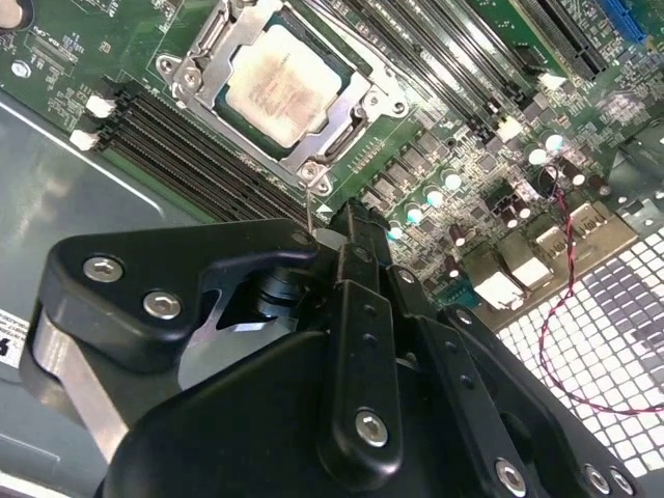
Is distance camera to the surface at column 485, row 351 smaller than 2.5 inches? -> no
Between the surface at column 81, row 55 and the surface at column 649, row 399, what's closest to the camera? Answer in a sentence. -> The surface at column 649, row 399 is closest.
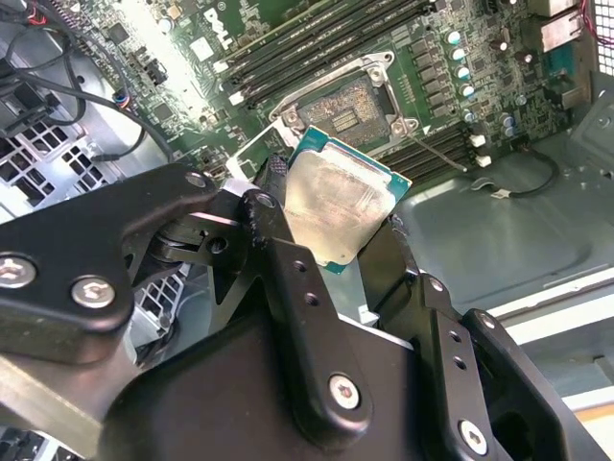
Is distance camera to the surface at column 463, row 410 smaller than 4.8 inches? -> yes
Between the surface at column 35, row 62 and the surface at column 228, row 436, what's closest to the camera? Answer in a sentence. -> The surface at column 228, row 436 is closest.
